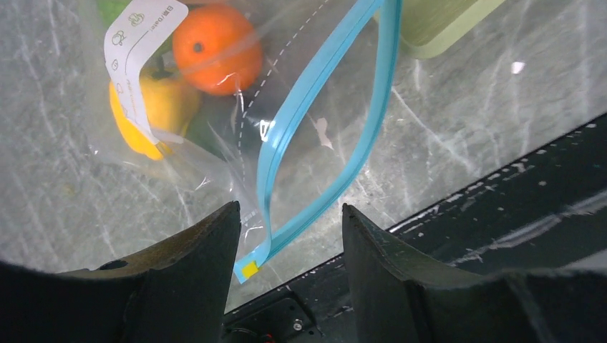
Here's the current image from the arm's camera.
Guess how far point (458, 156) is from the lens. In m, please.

~0.291 m

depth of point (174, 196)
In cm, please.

~36.8 cm

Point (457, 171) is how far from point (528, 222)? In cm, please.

~8.3 cm

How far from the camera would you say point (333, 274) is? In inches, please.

~13.9 in

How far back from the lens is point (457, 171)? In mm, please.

~295 mm

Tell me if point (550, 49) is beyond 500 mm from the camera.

No

